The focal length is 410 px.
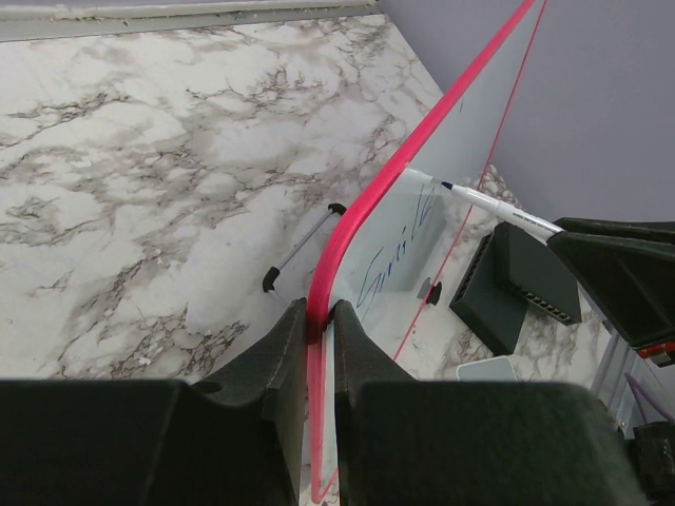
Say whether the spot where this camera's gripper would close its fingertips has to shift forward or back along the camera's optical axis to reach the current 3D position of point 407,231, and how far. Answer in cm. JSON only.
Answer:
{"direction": "forward", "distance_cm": 5.3}

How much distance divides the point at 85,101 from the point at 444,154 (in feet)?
1.126

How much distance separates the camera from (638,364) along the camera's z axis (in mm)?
736

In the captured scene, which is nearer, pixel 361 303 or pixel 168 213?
pixel 361 303

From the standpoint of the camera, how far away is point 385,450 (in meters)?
0.030

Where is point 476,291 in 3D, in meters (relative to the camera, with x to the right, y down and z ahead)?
(0.174, 0.043, 0.531)

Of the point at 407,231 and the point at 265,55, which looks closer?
the point at 407,231

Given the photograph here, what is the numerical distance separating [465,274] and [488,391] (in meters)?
0.552

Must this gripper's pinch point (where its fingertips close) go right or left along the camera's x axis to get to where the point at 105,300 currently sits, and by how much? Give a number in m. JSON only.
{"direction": "left", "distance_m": 0.177}

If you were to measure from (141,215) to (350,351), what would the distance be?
326 mm

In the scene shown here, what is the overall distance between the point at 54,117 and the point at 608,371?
81.8cm

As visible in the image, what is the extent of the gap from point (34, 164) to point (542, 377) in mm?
634

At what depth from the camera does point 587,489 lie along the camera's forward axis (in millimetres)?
29

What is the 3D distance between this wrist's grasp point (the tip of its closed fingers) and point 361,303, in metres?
0.029

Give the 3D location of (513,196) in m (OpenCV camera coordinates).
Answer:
(0.306, -0.109, 0.732)

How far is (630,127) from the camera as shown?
1.999 ft

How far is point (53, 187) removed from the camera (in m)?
0.332

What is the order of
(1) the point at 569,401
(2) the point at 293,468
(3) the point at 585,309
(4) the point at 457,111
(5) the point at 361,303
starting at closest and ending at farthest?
(1) the point at 569,401, (2) the point at 293,468, (5) the point at 361,303, (4) the point at 457,111, (3) the point at 585,309

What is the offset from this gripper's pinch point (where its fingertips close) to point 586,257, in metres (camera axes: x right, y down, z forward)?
(0.148, -0.019, 0.087)

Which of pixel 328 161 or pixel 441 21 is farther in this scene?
pixel 441 21

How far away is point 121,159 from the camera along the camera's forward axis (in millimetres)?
371

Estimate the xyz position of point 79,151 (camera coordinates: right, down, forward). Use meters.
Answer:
(-0.226, -0.092, 0.354)

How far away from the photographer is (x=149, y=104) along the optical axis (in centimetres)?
40.7

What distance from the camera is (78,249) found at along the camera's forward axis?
325 millimetres

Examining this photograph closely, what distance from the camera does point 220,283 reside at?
377mm

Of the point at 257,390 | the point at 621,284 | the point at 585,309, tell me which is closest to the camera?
the point at 257,390

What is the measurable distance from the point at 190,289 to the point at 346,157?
27.0cm
